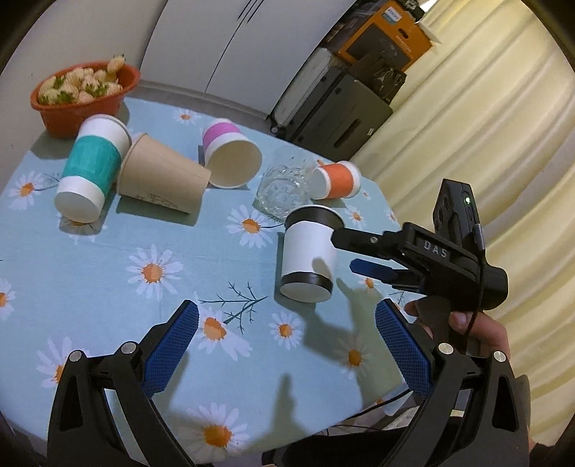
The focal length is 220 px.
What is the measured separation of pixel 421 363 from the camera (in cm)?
6.2

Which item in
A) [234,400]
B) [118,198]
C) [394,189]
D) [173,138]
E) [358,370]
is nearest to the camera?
[234,400]

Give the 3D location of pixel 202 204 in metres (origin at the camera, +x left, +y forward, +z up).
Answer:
(0.101, 0.247, 0.042)

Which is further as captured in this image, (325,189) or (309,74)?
(309,74)

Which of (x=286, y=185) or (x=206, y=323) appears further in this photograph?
(x=286, y=185)

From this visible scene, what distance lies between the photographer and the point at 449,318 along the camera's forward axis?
0.478ft

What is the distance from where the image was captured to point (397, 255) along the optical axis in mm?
148

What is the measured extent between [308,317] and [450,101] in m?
1.216

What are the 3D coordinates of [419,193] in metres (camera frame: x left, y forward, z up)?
(-0.644, 0.936, 0.229)

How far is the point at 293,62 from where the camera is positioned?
3.593 ft

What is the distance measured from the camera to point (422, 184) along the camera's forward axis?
0.921 m

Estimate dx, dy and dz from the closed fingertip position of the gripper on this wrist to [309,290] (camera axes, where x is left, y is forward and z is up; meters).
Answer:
(-0.021, 0.084, -0.015)

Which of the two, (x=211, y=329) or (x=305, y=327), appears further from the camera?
(x=305, y=327)

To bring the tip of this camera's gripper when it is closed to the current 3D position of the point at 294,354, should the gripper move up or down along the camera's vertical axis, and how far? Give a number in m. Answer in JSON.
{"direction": "down", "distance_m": 0.081}

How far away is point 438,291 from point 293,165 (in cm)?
22.6

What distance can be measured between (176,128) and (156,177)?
179 mm

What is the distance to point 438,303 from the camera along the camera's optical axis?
0.163 meters

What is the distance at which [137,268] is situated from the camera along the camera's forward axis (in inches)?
6.53

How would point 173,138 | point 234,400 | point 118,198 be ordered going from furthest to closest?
point 173,138 → point 118,198 → point 234,400

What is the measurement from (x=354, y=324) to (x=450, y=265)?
0.583ft

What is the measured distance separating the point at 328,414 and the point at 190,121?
0.467 metres

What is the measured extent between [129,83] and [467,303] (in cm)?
47.0

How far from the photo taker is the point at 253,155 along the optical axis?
0.257 meters

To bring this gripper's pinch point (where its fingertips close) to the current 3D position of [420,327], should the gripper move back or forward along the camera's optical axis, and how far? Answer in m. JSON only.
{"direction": "back", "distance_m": 0.051}

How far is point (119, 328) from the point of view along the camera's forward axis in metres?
0.130

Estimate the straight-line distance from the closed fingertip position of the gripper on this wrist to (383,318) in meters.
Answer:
0.057

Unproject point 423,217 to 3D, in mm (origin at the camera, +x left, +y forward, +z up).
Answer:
(-643, 919, 107)
